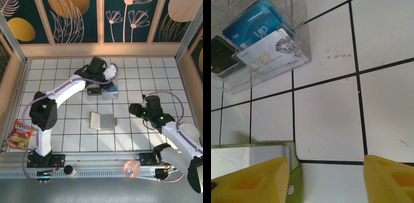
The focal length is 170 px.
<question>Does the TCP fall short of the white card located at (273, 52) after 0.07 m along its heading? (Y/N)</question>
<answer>Y.</answer>
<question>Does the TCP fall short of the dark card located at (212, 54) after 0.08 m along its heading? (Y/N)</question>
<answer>Y.</answer>
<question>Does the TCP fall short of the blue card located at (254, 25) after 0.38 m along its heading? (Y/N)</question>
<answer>N.</answer>
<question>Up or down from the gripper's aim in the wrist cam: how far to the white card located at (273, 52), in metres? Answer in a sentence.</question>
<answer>Move 0.033 m up.</answer>
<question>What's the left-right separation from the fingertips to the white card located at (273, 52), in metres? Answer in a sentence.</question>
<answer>I'd say 0.068 m left.</answer>
